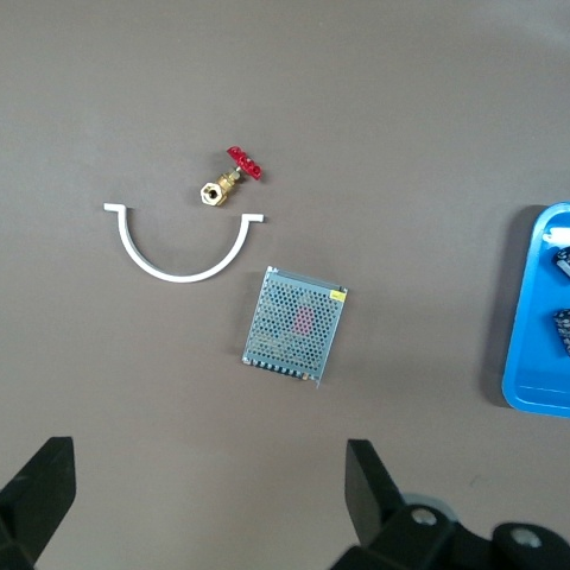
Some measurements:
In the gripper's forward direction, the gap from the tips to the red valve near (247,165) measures 39.4 cm.
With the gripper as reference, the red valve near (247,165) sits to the right.
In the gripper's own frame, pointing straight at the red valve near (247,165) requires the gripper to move up.
